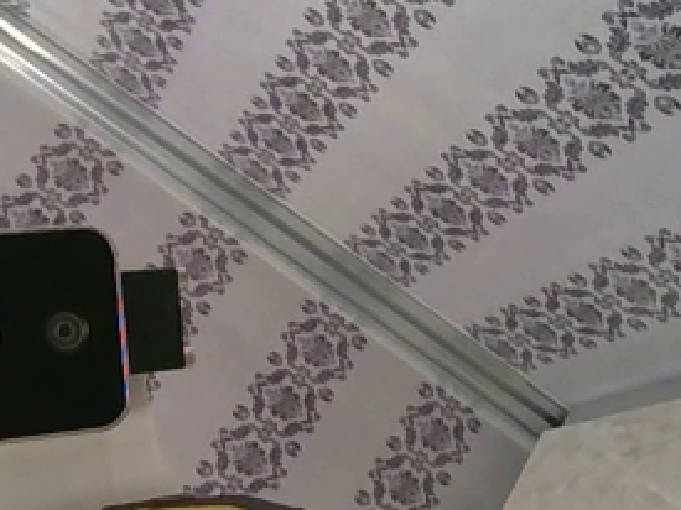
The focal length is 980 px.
<question>Point 528,132 or point 394,278, farther from camera?</question>
<answer>point 394,278</answer>
<question>Point 617,273 or point 206,248, farther from camera?</question>
<answer>point 206,248</answer>
<question>Point 80,389 or point 362,201, farther from camera?</question>
<answer>point 362,201</answer>
